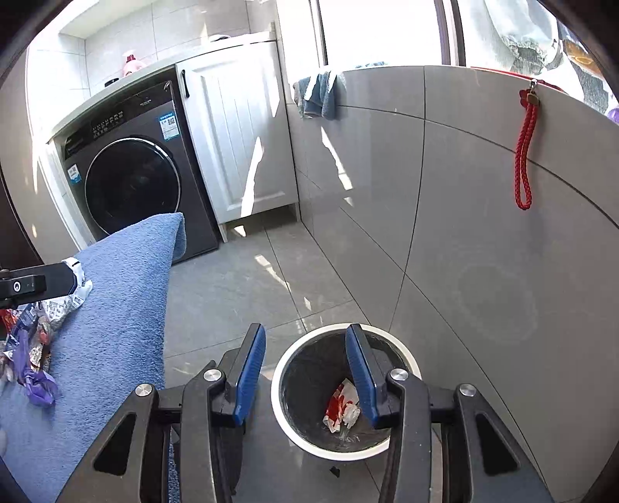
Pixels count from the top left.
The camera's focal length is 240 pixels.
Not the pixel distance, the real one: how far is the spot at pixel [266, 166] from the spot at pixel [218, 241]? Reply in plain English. approx 43.9 centimeters
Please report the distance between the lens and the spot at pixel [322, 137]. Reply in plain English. Roughly 61.9 centimeters from the viewpoint.
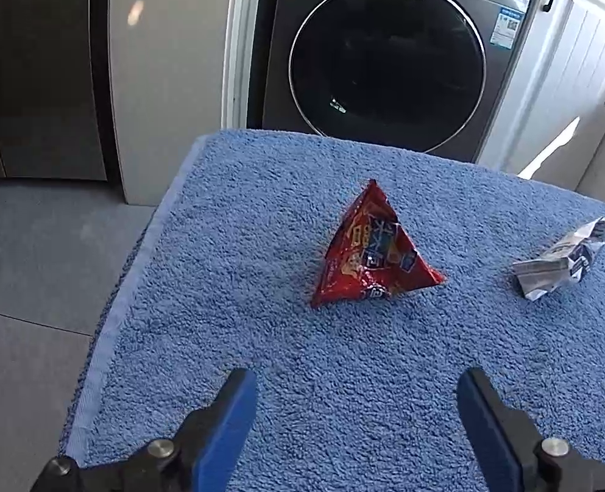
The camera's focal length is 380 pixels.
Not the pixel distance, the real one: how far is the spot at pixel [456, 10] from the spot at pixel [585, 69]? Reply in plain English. approx 44.4 centimeters
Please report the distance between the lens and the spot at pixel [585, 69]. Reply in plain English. Roughly 74.5 centimeters from the viewpoint.
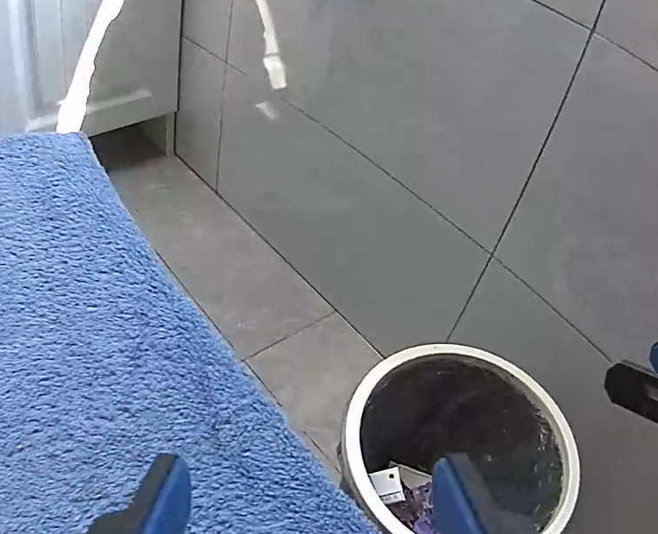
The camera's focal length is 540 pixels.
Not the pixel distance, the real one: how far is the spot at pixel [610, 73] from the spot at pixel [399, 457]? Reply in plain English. approx 52.7 centimeters
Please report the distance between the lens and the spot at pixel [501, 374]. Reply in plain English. Roughly 56.6 centimeters from the viewpoint.
